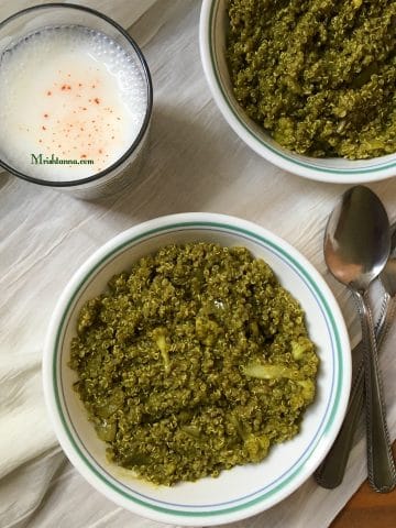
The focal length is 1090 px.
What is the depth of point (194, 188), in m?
0.62
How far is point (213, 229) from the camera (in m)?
0.58
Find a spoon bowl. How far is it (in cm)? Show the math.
Position in the image: (358, 239)
Endpoints: (353, 288), (361, 186)
Apparent size = √((361 - 353)² + (288 - 186)²) = 102 px
Actual size ≈ 5.7 cm
Depth = focal length · actual size / apparent size = 1090 · 5.7 / 102 = 60.9 cm
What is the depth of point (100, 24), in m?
0.58
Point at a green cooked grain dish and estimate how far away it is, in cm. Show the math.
Position in the image: (194, 363)
Endpoints: (90, 418), (299, 306)
Apparent size = √((299 - 90)² + (418 - 306)²) = 237 px
Actual size ≈ 12.5 cm
Depth = focal length · actual size / apparent size = 1090 · 12.5 / 237 = 57.5 cm
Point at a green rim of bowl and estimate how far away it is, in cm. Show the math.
Position in the image: (308, 450)
Endpoints: (64, 430), (332, 314)
Apparent size = √((332 - 64)² + (430 - 314)²) = 292 px
Actual size ≈ 15.3 cm
Depth = focal length · actual size / apparent size = 1090 · 15.3 / 292 = 57.1 cm
